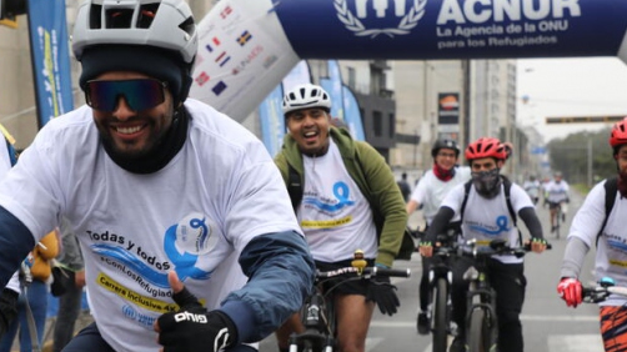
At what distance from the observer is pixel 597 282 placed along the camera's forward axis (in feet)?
18.2

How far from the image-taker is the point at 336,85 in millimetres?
26085

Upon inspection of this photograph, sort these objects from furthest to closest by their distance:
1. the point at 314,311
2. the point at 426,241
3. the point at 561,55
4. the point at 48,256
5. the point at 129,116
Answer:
the point at 561,55
the point at 426,241
the point at 48,256
the point at 314,311
the point at 129,116

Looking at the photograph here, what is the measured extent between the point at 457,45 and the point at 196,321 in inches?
367

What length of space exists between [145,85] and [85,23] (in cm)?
20

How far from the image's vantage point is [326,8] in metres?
11.2

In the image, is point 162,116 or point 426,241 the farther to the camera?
point 426,241

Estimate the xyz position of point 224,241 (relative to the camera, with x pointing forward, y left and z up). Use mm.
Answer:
(2952, 231, -170)

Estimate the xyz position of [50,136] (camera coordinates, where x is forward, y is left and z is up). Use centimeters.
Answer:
(295, 68, 10)

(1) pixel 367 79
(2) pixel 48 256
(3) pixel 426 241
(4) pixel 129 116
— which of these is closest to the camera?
(4) pixel 129 116

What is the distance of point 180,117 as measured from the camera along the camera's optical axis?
292 cm

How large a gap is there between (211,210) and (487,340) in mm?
4850

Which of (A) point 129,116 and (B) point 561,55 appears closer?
(A) point 129,116

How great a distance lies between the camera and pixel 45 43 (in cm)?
1156

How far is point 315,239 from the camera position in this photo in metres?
6.27

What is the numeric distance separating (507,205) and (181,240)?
20.0 ft

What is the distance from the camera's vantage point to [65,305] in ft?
27.3

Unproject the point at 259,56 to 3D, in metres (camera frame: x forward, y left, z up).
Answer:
(11.39, 0.54, 1.18)

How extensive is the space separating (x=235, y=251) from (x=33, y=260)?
12.8 ft

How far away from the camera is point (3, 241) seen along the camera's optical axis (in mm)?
2725

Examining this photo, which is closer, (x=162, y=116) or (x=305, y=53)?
(x=162, y=116)

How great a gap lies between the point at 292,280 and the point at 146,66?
606 mm

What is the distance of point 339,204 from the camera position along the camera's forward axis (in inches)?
244
